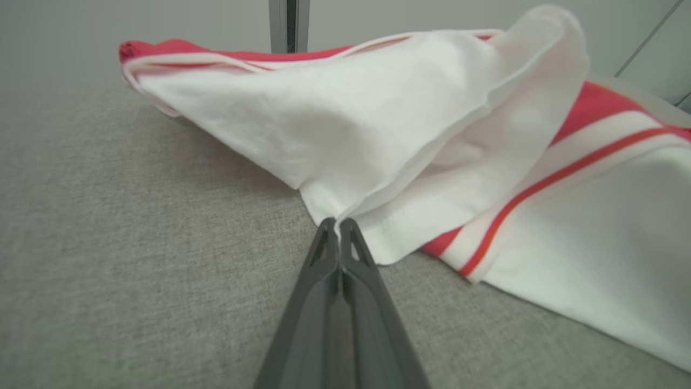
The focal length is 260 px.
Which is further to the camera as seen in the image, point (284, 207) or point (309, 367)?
point (284, 207)

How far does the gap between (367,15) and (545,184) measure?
0.520 metres

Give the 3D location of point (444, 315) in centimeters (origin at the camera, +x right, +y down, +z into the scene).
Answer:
(3.4, 4.0, 9.3)

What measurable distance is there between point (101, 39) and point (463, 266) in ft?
1.917

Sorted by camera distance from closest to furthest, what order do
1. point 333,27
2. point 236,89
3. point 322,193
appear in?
point 236,89 → point 322,193 → point 333,27

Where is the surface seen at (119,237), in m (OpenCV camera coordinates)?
(-0.085, 0.012, 0.094)

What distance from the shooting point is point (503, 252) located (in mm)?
106

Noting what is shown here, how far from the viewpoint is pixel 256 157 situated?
0.095 metres

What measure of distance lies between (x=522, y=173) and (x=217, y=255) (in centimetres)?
12.1

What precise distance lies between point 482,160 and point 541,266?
48 millimetres

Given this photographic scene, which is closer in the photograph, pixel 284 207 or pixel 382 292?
pixel 382 292

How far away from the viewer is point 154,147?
0.127 meters

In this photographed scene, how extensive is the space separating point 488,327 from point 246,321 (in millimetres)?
84

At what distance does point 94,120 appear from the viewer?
13.7 centimetres

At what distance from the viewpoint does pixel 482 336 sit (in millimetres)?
91

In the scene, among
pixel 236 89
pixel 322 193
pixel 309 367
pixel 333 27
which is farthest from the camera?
pixel 333 27

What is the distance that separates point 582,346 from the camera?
9.4 centimetres

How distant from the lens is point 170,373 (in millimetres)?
71

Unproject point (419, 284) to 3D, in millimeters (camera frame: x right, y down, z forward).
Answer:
(27, 31, 100)

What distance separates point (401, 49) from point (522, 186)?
0.243ft

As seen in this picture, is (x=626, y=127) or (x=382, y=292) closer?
(x=382, y=292)

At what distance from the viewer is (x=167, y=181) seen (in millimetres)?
114

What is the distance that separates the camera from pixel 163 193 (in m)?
0.109
